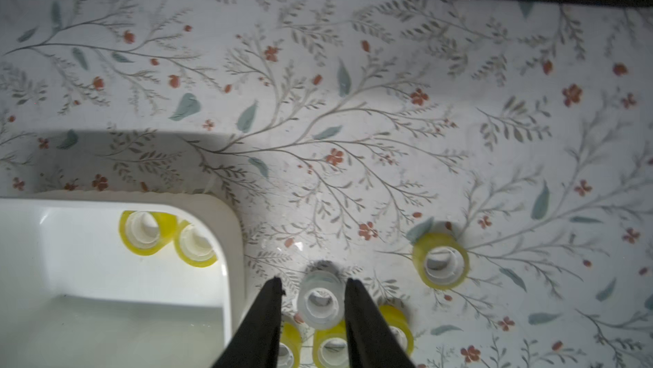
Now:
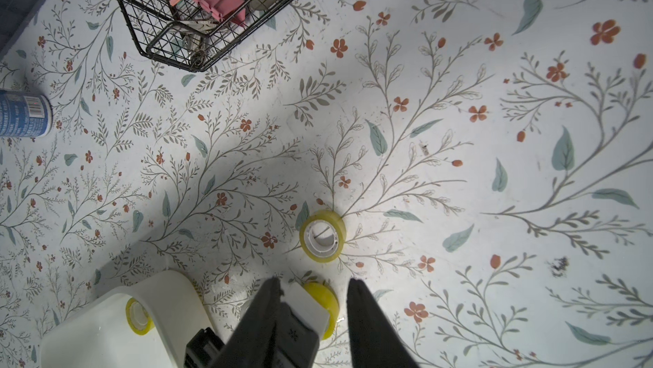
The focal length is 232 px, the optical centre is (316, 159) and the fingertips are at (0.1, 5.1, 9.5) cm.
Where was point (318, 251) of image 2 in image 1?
[429, 274]
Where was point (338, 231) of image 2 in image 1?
[465, 266]
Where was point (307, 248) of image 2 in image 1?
[424, 266]
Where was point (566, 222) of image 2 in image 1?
[622, 342]
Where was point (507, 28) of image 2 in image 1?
out of view
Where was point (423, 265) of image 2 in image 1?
[501, 323]
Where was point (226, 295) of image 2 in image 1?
[278, 257]
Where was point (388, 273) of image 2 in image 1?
[468, 316]
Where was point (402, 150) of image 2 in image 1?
[554, 227]
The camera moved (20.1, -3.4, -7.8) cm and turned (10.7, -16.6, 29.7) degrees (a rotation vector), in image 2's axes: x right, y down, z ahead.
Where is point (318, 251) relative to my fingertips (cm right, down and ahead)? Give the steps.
Same point in image 1: (429, 274)
Lens distortion: small
Without the rotation = (429, 274) rotated by (-10.7, 16.6, -29.7) degrees = (626, 249)
Shift in x = 626 - 318 = 308 px
Pixels from centre = 626 - 316 = 310 px
Depth = (focal length · move right - pixels from centre · move ahead) / shift = (232 · 20.1 - 310 · (-7.8)) / 308 = (4663.2 - (-2418)) / 308 = 7081.2 / 308 = 23.0 cm
Right of the camera ≈ 0.2 cm
Down from the camera ≈ 8.6 cm
From the fingertips = (right, down, depth) - fingertips = (0.2, 8.6, 23.0) - (0.1, 5.1, 9.5) = (0.1, 3.5, 13.5) cm
Would the fingertips close on that exact spot? no
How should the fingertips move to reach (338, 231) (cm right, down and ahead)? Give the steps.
Same point in image 1: (465, 266)
Lens distortion: small
Without the rotation = (465, 266) rotated by (-10.7, 16.6, -29.7) degrees = (676, 216)
Shift in x = 676 - 338 = 338 px
Pixels from centre = 676 - 316 = 360 px
Depth = (focal length · move right - pixels from centre · move ahead) / shift = (232 · 20.1 - 360 · (-7.8)) / 338 = (4663.2 - (-2808)) / 338 = 7471.2 / 338 = 22.1 cm
Right of the camera ≈ 2.1 cm
Down from the camera ≈ 6.4 cm
From the fingertips = (right, down, depth) - fingertips = (2.1, 6.4, 22.1) - (0.1, 5.1, 9.5) = (2.0, 1.3, 12.6) cm
Would the fingertips close on that exact spot? no
